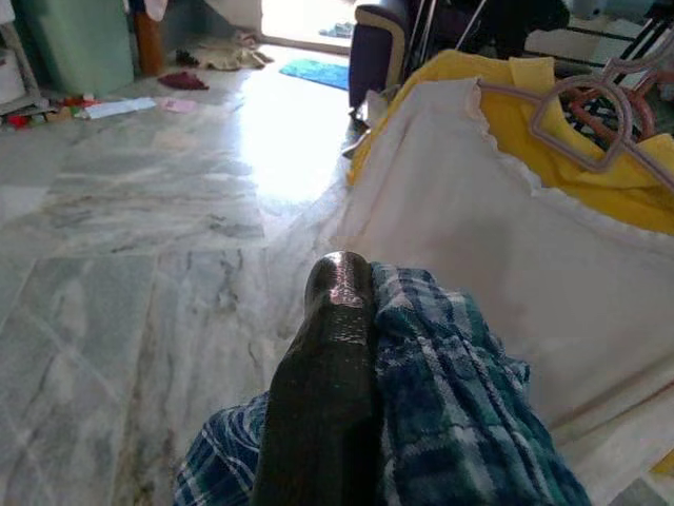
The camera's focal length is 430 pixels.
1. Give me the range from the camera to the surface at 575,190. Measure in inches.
approx. 15.4 in
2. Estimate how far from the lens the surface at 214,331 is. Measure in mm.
approx. 1002 mm
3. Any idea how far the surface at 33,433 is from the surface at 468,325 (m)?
approx. 0.994 m
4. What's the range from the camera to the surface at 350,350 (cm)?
approx. 6.8 cm
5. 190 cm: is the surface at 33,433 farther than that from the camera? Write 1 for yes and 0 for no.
0
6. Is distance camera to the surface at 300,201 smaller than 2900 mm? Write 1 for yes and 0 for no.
1
